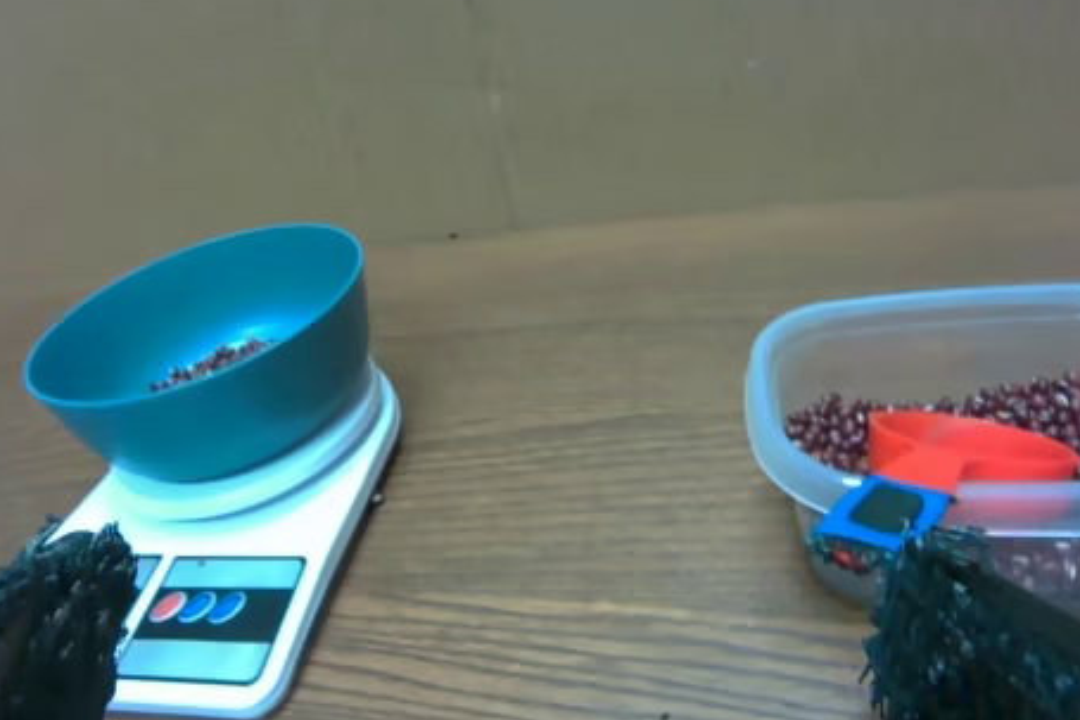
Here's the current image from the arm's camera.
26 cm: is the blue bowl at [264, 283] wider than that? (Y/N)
N
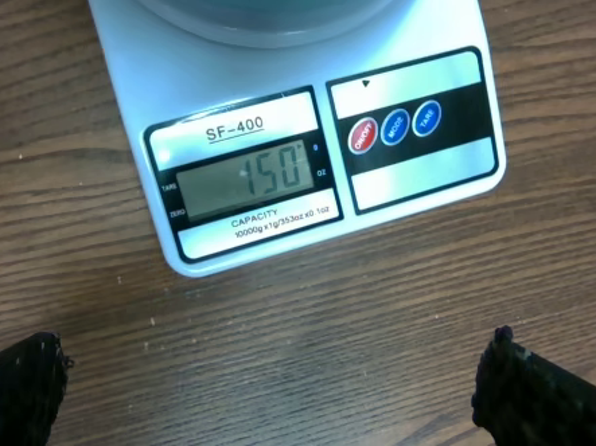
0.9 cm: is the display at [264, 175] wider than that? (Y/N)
Y
